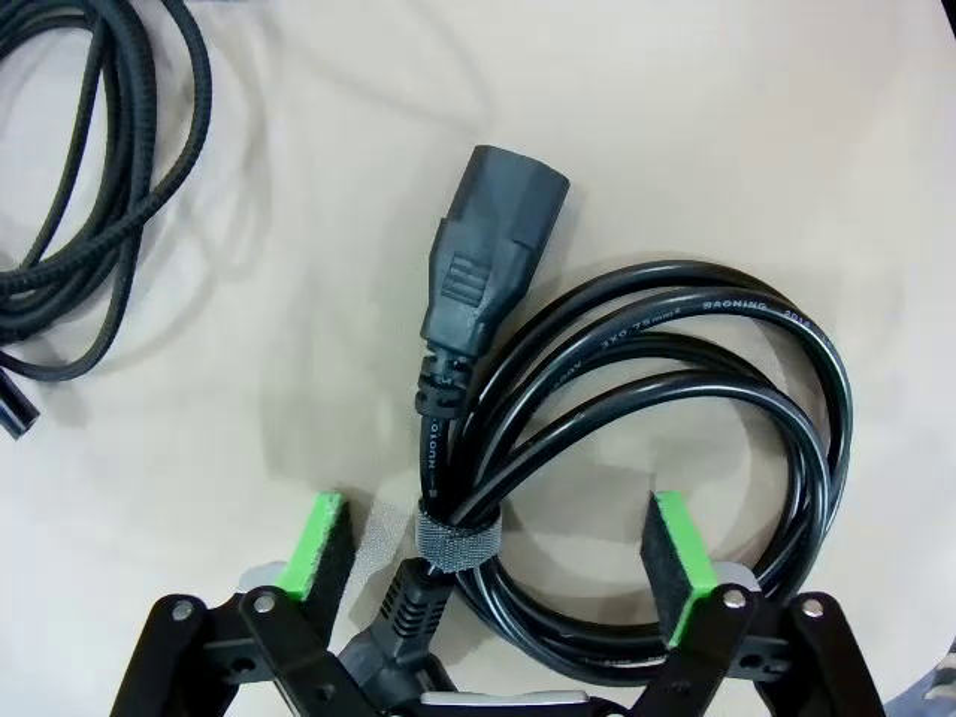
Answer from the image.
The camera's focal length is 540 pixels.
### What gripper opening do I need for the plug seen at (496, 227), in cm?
2.3

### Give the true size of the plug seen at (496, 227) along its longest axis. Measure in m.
0.046

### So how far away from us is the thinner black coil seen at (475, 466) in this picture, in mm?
129

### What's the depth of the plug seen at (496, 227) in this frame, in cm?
11.3

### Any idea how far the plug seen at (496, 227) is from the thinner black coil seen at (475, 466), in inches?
2.2

